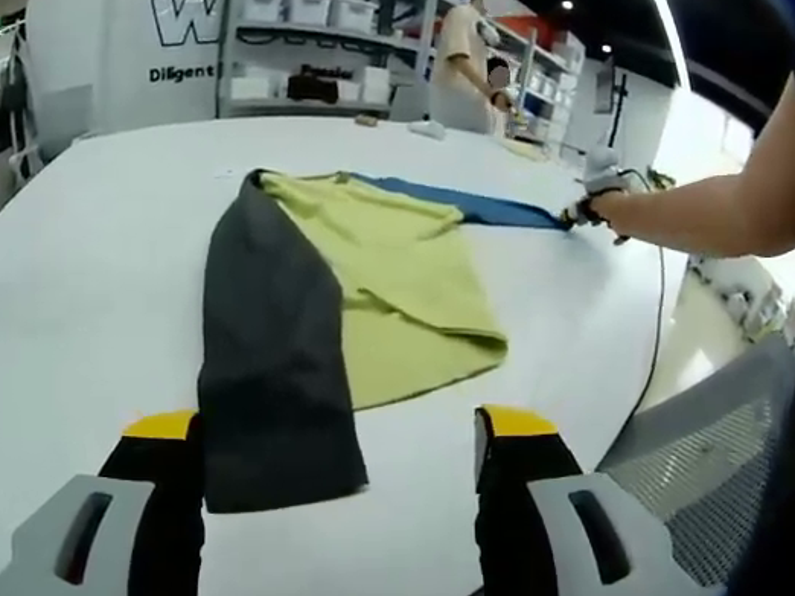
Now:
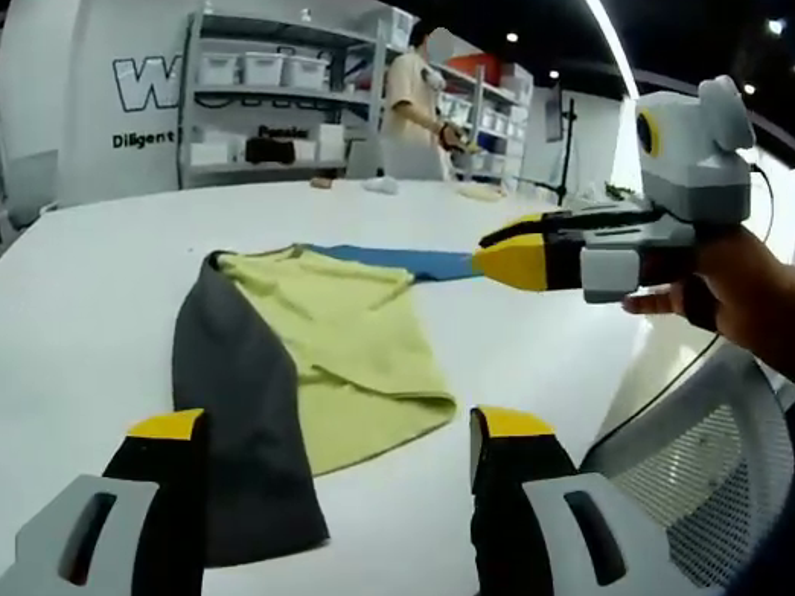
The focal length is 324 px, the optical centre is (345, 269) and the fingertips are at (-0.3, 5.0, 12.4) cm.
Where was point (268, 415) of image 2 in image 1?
[308, 339]
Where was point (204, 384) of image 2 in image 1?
[240, 302]
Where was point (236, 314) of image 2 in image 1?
[278, 232]
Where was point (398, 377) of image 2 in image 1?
[448, 311]
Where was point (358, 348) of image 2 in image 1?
[406, 277]
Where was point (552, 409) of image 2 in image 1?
[594, 371]
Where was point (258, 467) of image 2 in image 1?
[294, 396]
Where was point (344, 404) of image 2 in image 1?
[391, 333]
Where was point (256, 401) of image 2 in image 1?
[296, 323]
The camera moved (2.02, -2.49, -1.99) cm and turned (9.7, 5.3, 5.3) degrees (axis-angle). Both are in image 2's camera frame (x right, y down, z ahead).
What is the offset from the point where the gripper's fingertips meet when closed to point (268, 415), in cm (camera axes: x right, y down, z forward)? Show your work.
Same point in image 1: (308, 339)
Lens distortion: too large to triangulate
Depth by eye ≈ 21.9 cm
Right of the camera ≈ -5.7 cm
Down from the camera ≈ 10.8 cm
Offset = (right, down, depth) − fingertips = (-5.7, 10.8, 21.9) − (-0.3, 5.0, 12.4) = (-5.4, 5.8, 9.5) cm
Would closing now pinch that exact spot? no
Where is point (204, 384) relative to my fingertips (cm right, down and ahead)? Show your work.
Same point in image 1: (240, 302)
Lens distortion: too large to triangulate
Depth by eye ≈ 23.5 cm
Right of the camera ≈ -11.5 cm
Down from the camera ≈ 9.4 cm
Offset = (right, down, depth) − fingertips = (-11.5, 9.4, 23.5) − (-0.3, 5.0, 12.4) = (-11.2, 4.4, 11.1) cm
Would closing now pinch that exact spot? no
